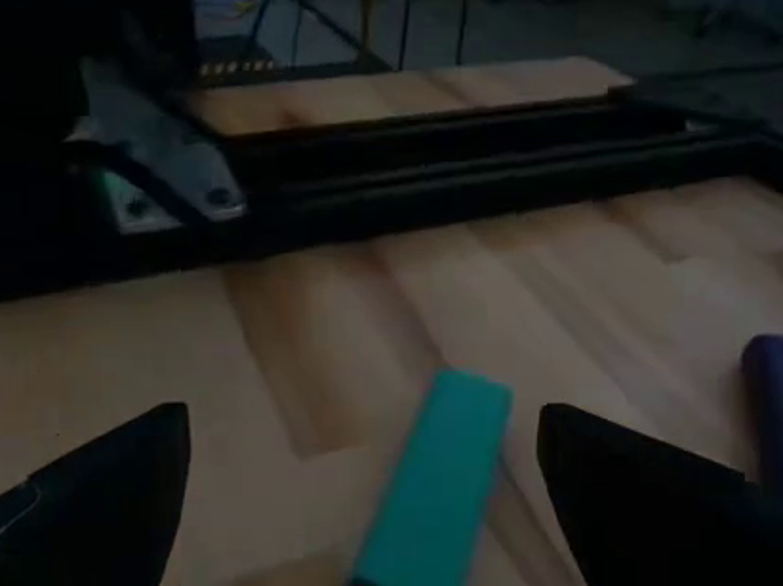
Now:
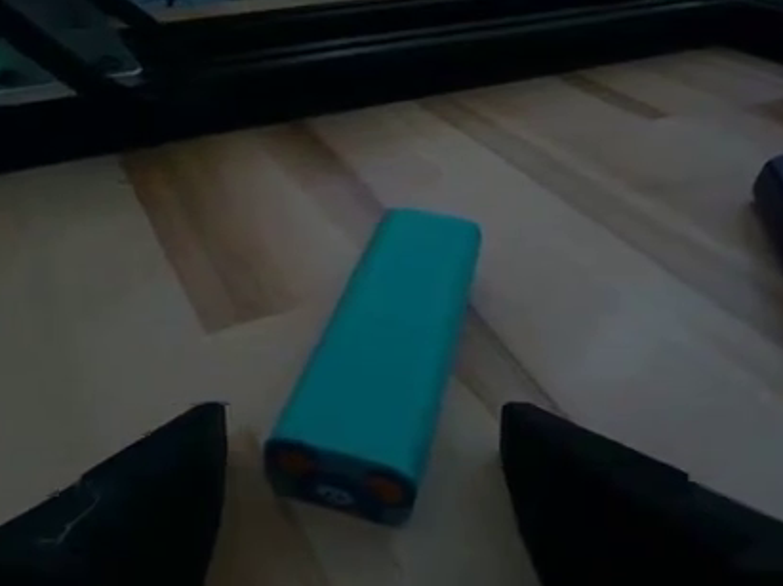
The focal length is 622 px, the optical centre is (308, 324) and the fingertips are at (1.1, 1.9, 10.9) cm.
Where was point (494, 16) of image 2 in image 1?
[541, 140]
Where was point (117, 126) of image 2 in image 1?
[221, 246]
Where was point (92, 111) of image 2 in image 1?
[202, 235]
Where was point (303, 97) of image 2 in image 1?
[373, 222]
